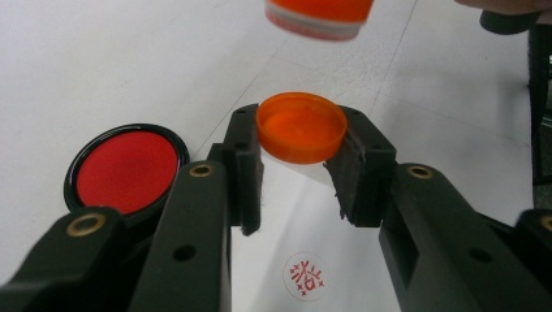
what depth is the point at (136,109) at
=> About 20.4 cm.
The point at (83,202) — depth?
=> About 15.0 cm.
Let me check the distance from the point at (134,42) to the point at (451,176).
=> About 27.1 cm.
Camera distance of the point at (451,176)?
=> About 18.1 cm.
Guess how far the point at (134,42) is from the lens.
=> About 24.7 cm.
At what distance from the camera does the point at (376,200) appear?
=> About 8.5 cm.
